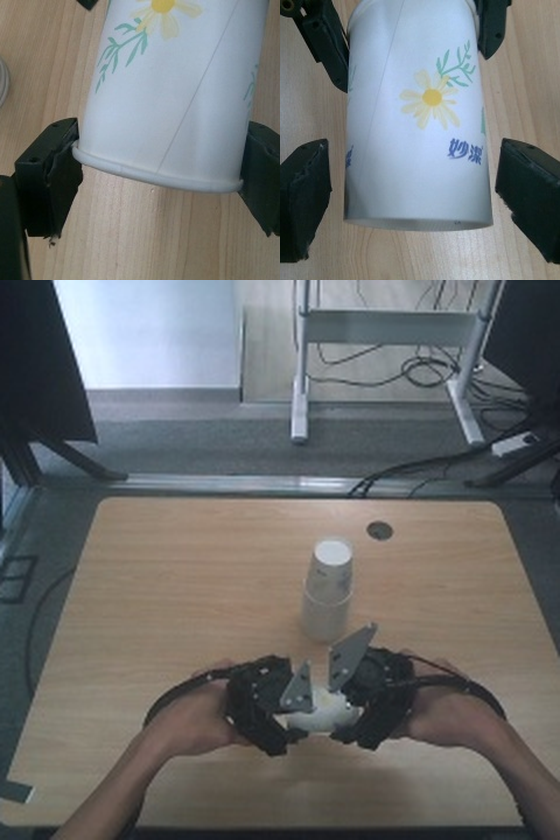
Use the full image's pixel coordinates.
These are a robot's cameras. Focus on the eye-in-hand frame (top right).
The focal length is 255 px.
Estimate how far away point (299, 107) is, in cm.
19.7
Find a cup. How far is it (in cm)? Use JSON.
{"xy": [419, 134], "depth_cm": 8.5}
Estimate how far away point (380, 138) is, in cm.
8.8
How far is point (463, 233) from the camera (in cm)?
19.0
